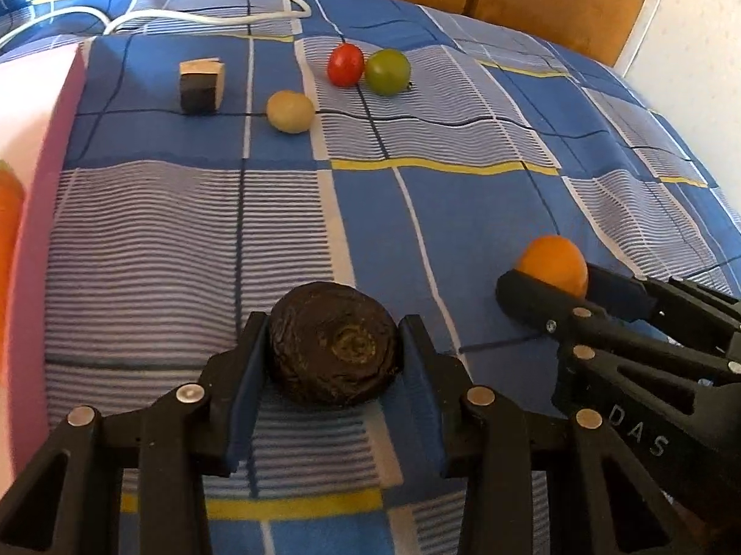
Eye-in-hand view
width (the dark wrinkled fruit) (m): 0.039
depth order the dark wrinkled fruit vs the red tomato - farther: red tomato
